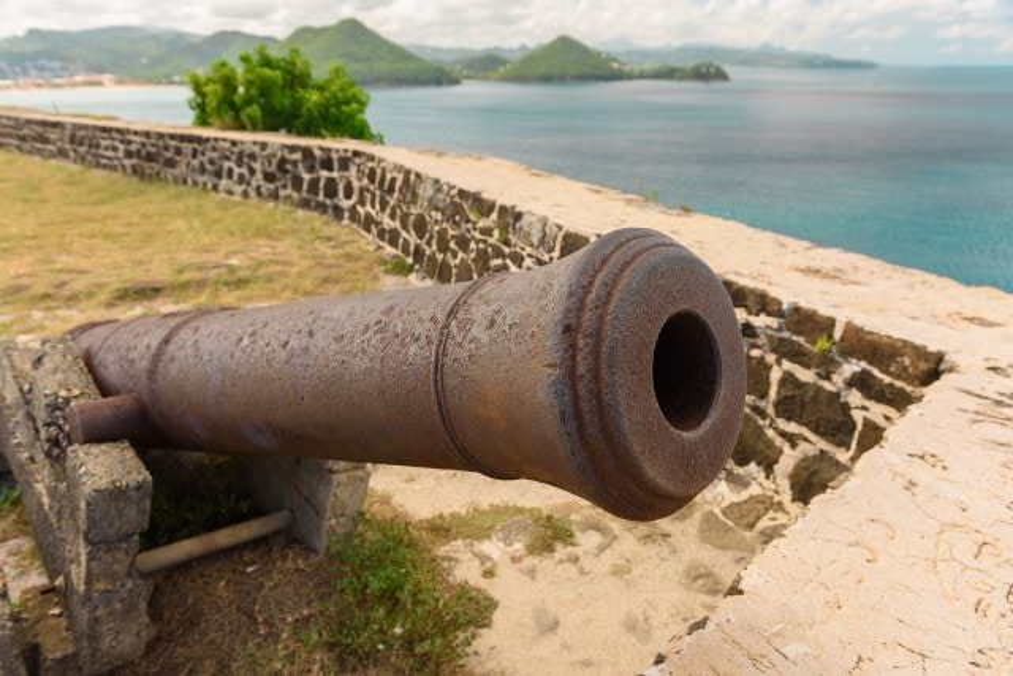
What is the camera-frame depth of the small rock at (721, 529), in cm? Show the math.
Edges: (700, 515), (750, 551)
Actual size across the view ~ 32.6 cm
Apparent size = sqrt((750 - 700)**2 + (551 - 515)**2) = 62 px
Focal length ~ 770 px
Distance = focal length * actual size / apparent size = 770 * 32.6 / 62 = 404.9 cm
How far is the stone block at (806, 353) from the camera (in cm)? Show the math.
Edges: (764, 335), (837, 369)
Actual size across the view ~ 41.0 cm
Apparent size = sqrt((837 - 764)**2 + (369 - 335)**2) = 81 px
Distance = focal length * actual size / apparent size = 770 * 41.0 / 81 = 389.8 cm
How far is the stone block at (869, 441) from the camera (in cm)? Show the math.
Edges: (867, 418), (852, 461)
Actual size across the view ~ 21.8 cm
Apparent size = sqrt((867 - 852)**2 + (461 - 418)**2) = 46 px
Distance = focal length * actual size / apparent size = 770 * 21.8 / 46 = 364.9 cm
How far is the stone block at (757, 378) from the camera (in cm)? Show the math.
Edges: (759, 353), (759, 398)
Actual size across the view ~ 24.5 cm
Apparent size = 398 - 353 = 45 px
Distance = focal length * actual size / apparent size = 770 * 24.5 / 45 = 419.2 cm
